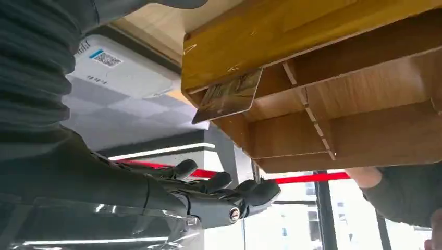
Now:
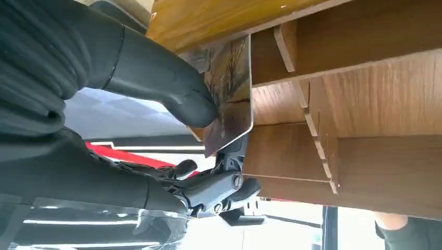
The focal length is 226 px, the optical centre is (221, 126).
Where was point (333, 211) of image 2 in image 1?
[325, 186]
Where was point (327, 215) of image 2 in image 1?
[320, 191]
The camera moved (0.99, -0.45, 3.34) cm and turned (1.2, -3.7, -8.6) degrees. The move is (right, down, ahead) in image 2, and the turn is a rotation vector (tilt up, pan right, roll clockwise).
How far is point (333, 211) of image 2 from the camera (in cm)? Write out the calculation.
In image 1: (325, 186)
Lens distortion: small
Corrected for the turn = (325, 186) rotated by (-1.2, 3.7, 8.6) degrees = (333, 210)
Shift in y = 210 - 211 = -1 px, too small to triangulate
Depth by eye: about 295.8 cm
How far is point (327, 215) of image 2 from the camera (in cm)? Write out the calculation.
In image 1: (320, 191)
Lens distortion: small
Corrected for the turn = (320, 191) rotated by (-1.2, 3.7, 8.6) degrees = (327, 214)
Shift in y = 214 - 215 = -1 px, too small to triangulate
Depth by eye: about 295.4 cm
